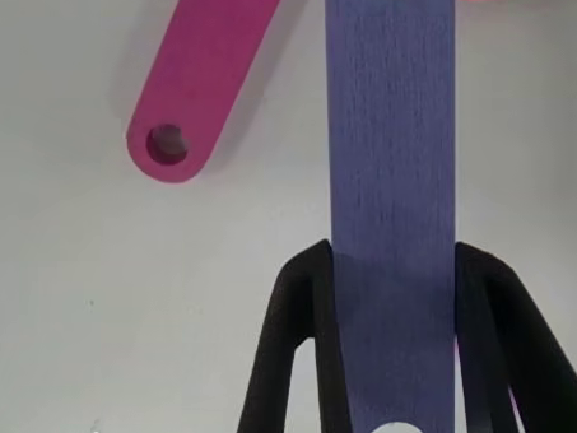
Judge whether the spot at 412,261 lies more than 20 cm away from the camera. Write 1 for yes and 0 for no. 0
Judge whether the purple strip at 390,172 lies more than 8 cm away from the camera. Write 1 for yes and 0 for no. 1
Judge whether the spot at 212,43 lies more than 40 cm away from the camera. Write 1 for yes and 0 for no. 0
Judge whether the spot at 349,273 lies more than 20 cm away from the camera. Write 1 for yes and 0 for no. 0
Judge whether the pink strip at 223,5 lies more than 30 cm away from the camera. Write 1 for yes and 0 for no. 0
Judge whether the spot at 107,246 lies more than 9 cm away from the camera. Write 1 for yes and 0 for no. 1
